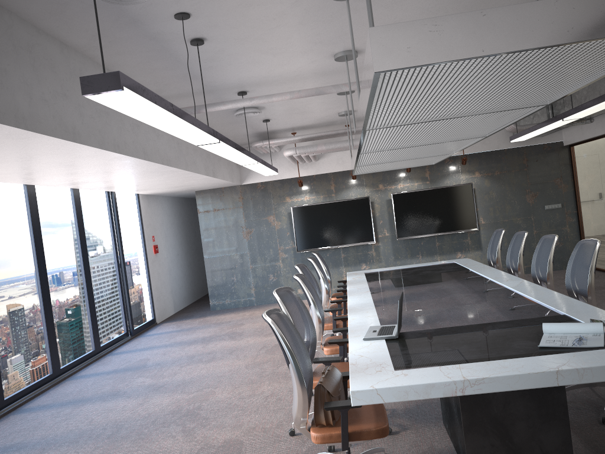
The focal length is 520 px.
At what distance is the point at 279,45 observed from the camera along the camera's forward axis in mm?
4954

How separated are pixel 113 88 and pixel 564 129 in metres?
9.86

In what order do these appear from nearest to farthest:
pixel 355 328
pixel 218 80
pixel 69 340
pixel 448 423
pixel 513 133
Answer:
pixel 448 423 → pixel 355 328 → pixel 218 80 → pixel 69 340 → pixel 513 133

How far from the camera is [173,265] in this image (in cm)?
1163

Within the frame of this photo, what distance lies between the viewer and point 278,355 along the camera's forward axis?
6.70 meters

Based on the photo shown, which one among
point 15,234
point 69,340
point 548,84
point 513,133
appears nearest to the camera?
point 548,84

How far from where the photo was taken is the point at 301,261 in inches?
428

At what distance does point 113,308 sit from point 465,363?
23.0ft

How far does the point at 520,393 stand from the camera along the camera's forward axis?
124 inches

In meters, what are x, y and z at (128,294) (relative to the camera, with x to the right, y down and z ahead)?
(-3.05, 1.18, 9.19)

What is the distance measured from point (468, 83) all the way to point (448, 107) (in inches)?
25.9

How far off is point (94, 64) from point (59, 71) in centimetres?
68

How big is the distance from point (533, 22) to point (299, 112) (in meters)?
6.22

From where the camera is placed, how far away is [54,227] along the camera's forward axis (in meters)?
7.26

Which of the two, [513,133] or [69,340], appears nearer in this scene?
[69,340]

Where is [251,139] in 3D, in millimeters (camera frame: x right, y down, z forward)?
(-1007, -1717, 10326)

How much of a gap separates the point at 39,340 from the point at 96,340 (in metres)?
1.43

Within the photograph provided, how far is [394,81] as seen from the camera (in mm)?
2533

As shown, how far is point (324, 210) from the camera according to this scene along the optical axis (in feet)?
35.0

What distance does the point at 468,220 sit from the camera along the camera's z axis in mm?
10431

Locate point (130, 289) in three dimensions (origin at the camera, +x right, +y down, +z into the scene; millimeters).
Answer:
(-3061, 1118, 9313)

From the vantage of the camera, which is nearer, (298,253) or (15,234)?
(15,234)

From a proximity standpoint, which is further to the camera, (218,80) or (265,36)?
(218,80)
